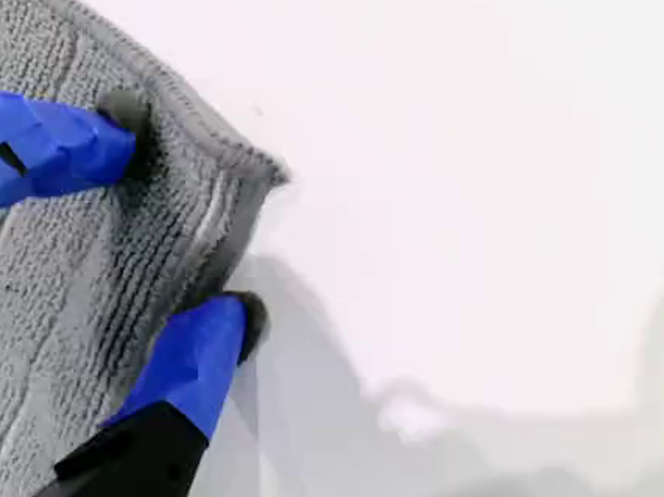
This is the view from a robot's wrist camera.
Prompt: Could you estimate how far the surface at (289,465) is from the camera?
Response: about 5.7 in

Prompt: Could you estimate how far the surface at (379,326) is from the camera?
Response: about 5.4 in

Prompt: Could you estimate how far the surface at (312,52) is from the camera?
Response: about 5.3 in

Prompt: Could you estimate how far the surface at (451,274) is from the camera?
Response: about 5.2 in

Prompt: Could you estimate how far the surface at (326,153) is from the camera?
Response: about 5.3 in

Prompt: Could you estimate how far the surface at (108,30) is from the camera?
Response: about 5.9 in

